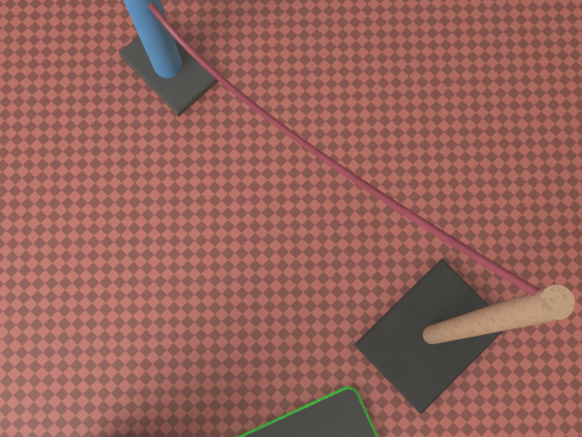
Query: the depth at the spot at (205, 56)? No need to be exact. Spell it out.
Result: eight hundred twenty-nine millimetres
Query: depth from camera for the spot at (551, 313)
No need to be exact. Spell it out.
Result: four hundred seven millimetres
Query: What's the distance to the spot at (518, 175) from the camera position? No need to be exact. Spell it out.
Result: eight hundred eight millimetres
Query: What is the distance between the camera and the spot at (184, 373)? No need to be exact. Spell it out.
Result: seven hundred seventy-three millimetres
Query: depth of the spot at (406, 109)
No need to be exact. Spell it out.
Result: eight hundred twenty millimetres
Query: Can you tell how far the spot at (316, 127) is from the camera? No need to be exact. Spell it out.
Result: eight hundred sixteen millimetres
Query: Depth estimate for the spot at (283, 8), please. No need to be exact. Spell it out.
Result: eight hundred thirty-nine millimetres
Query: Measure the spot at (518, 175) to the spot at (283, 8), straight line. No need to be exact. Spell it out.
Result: two hundred eighty-seven millimetres
